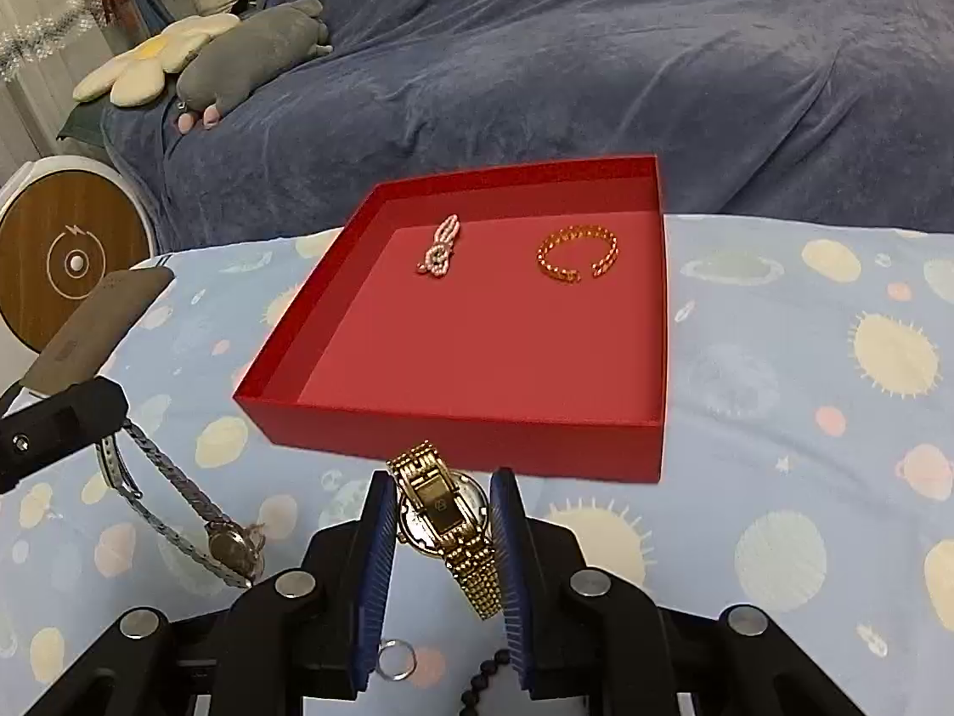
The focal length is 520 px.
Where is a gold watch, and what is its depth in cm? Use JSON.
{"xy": [442, 519], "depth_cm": 12.6}
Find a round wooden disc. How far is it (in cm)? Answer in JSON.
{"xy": [69, 231], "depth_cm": 96.3}
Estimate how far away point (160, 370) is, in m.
0.432
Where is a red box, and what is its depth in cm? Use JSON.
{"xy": [508, 366], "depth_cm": 31.6}
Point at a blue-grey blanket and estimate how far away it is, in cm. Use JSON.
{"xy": [777, 13], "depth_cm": 64.3}
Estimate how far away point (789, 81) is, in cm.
56.0
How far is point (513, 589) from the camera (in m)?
0.081
